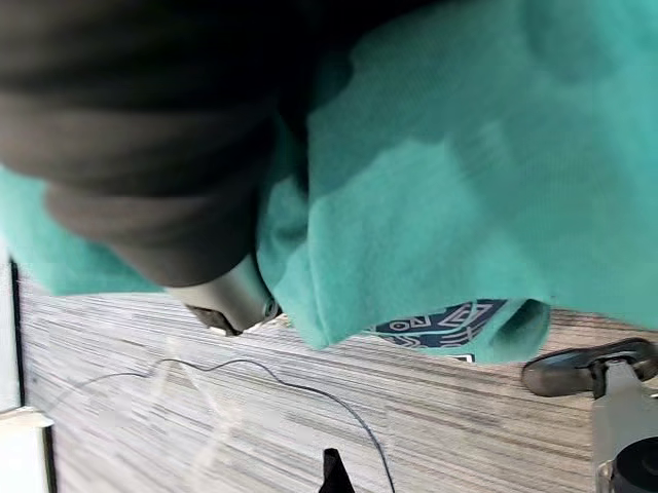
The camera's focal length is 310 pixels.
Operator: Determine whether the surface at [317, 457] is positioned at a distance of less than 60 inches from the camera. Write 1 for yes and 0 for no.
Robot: 1
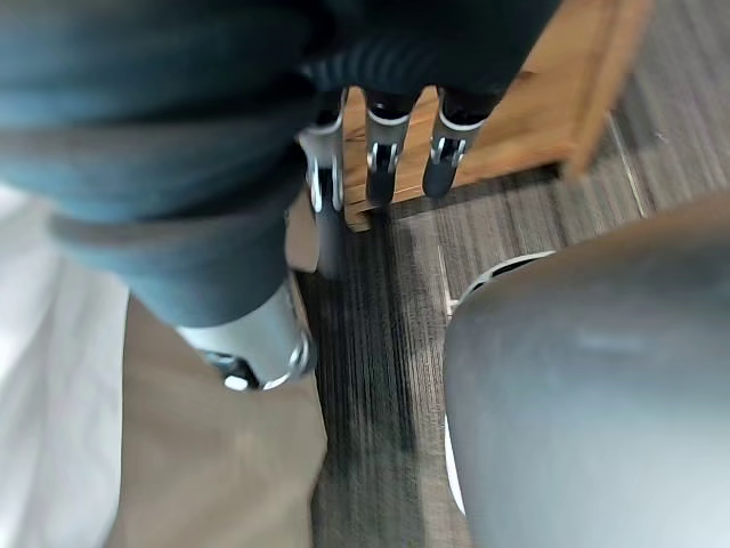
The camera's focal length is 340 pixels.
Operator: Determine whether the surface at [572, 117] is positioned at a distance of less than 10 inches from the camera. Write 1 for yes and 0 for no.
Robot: 0
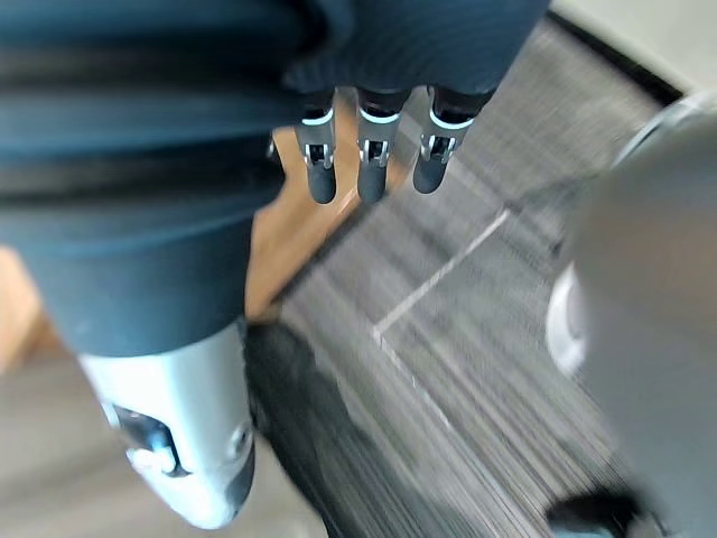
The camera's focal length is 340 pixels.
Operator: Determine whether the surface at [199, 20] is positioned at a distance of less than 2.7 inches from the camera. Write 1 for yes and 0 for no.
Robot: 1
